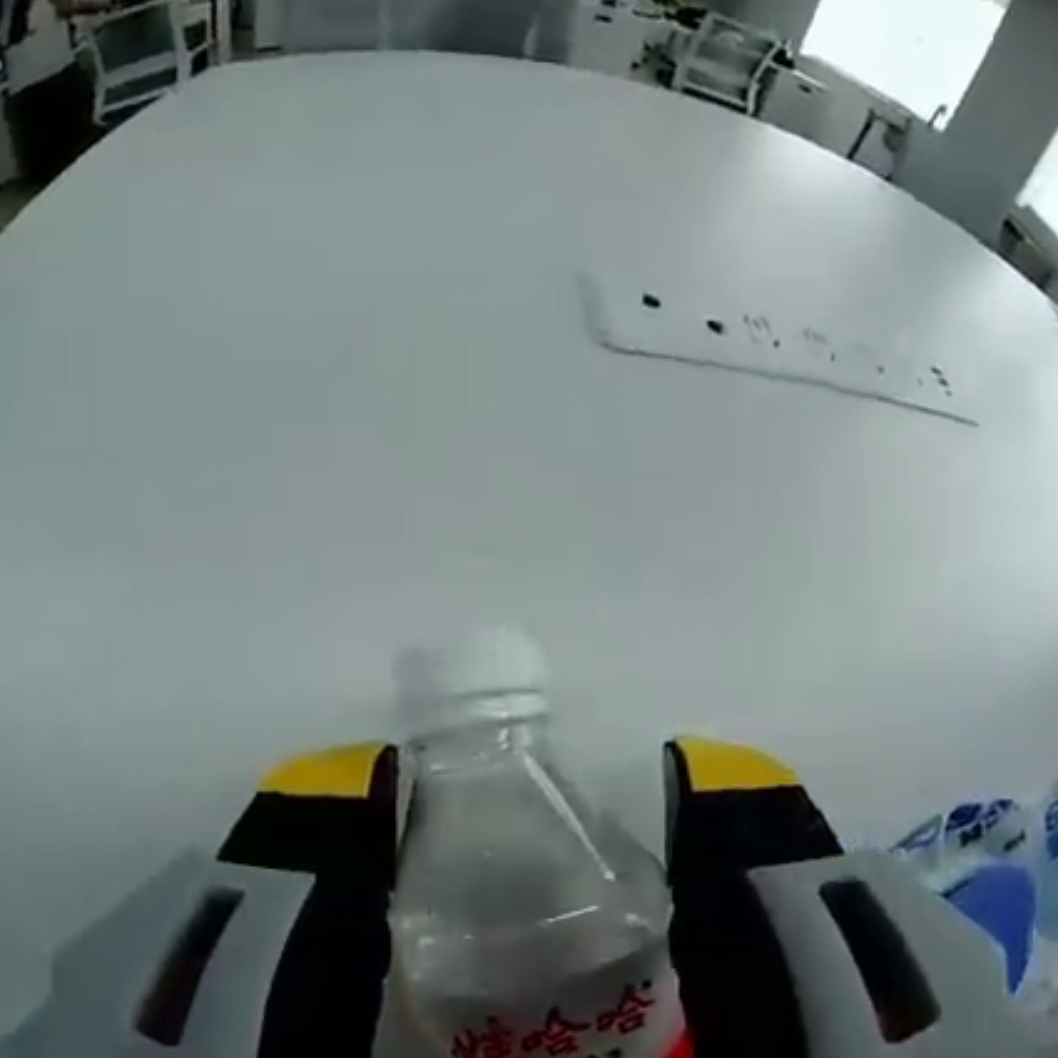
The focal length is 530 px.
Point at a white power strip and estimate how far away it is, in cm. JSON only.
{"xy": [633, 319], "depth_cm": 22.0}
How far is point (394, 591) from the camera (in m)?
0.142
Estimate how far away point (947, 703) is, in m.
0.152
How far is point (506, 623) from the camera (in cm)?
14.3
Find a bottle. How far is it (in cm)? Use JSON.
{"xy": [529, 919], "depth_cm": 9.7}
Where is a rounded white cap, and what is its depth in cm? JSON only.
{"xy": [484, 663], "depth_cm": 13.6}
